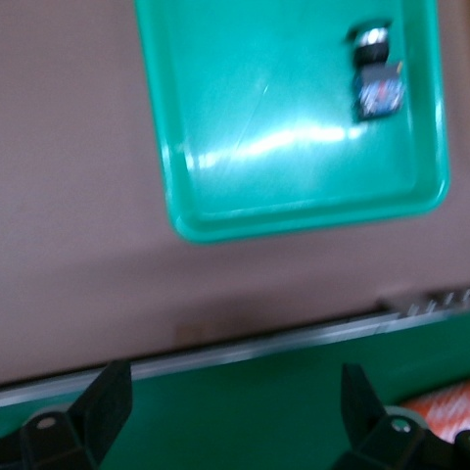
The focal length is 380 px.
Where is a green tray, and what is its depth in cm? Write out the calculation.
Location: (267, 154)
Opposite edges: (155, 122), (443, 101)
Apparent size = √((443 − 155)² + (122 − 101)²) = 289 px
Real size ≈ 25.0 cm
Depth = focal length × real size / apparent size = 380 × 25.0 / 289 = 32.9 cm
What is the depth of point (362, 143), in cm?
35.3
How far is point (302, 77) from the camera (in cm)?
34.6
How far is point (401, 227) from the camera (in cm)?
36.3
